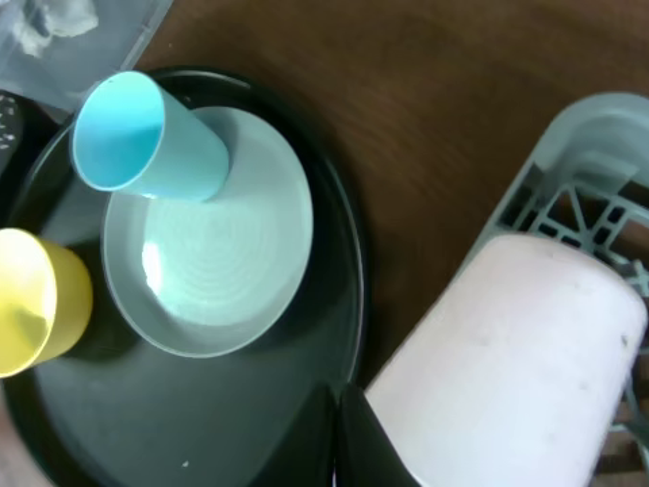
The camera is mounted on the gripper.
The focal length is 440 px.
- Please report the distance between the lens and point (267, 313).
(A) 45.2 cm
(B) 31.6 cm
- B
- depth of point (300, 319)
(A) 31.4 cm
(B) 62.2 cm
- A
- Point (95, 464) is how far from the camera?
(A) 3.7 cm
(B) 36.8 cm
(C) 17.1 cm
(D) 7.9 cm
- B
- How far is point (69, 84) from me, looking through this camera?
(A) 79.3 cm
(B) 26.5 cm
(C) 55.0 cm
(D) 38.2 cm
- D
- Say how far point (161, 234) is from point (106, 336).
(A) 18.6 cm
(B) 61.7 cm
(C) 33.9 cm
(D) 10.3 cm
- D
